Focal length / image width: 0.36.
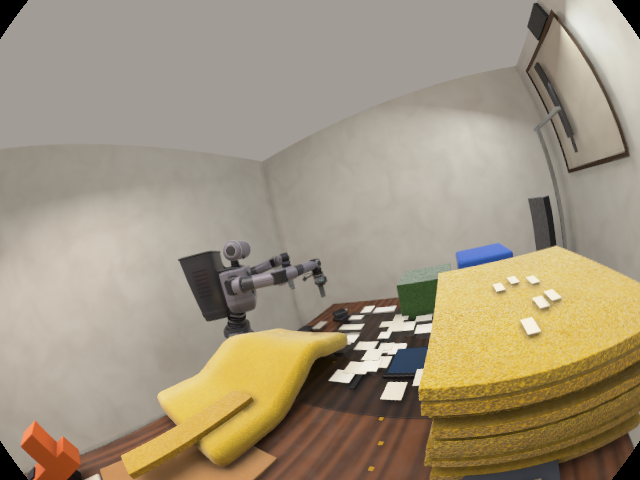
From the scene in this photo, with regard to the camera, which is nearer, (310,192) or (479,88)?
(479,88)

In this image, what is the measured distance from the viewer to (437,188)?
2214 millimetres

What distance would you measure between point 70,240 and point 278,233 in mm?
2759

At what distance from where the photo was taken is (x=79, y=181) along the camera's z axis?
1.16 meters

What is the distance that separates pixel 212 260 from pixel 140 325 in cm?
115.8

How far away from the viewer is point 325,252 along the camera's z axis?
303.9 centimetres

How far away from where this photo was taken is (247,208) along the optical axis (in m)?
2.98

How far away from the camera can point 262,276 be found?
1182 mm

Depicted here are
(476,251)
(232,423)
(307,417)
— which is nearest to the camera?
(232,423)

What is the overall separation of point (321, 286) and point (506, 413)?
1.26m

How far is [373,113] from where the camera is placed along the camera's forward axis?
7.991 ft

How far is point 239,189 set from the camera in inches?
114.62

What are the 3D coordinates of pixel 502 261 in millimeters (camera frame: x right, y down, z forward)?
(584, 69, 563)

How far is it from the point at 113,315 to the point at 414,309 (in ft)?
7.45

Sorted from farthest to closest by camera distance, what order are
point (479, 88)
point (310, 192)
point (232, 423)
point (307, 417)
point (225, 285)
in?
point (310, 192)
point (479, 88)
point (225, 285)
point (307, 417)
point (232, 423)

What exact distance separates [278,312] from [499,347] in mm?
3071

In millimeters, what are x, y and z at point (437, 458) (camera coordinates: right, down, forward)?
(194, 362, 214)

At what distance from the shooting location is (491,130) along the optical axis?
5.826ft

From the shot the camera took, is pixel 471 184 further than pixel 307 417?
Yes

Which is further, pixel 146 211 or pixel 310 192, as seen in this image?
pixel 310 192

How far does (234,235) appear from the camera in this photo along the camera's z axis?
2705 millimetres

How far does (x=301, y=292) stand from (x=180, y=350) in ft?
6.37

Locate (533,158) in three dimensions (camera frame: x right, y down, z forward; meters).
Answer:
(2.298, -0.877, 1.566)
